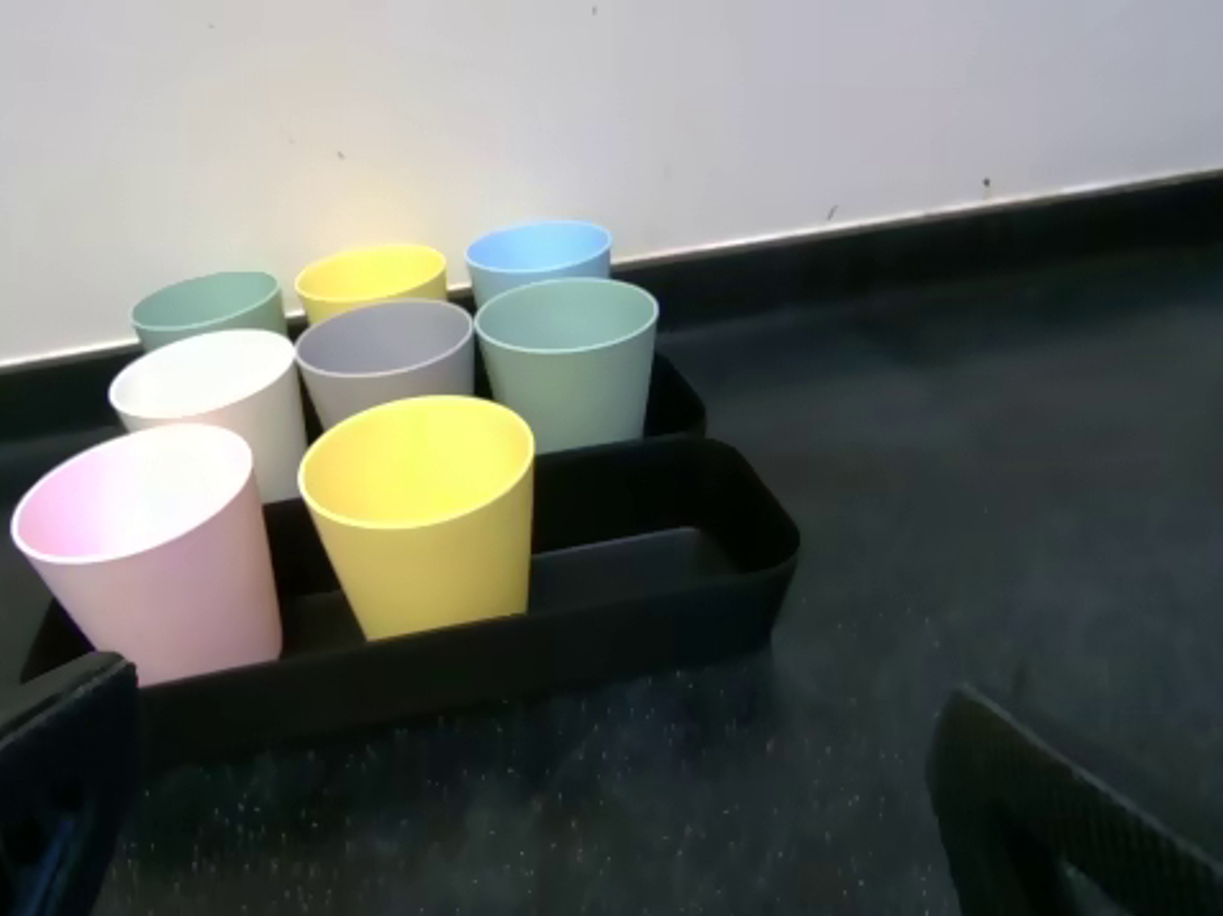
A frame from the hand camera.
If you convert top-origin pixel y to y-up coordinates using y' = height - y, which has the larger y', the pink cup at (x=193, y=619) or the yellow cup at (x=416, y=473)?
the yellow cup
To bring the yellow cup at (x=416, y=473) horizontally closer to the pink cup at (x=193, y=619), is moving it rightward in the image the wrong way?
yes
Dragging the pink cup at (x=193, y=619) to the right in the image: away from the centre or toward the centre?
toward the centre
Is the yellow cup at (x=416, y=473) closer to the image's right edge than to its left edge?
no
